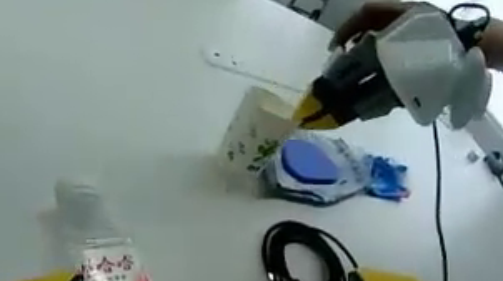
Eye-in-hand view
Question: What's the physical length of the paper cup?
Answer: 9.5 centimeters

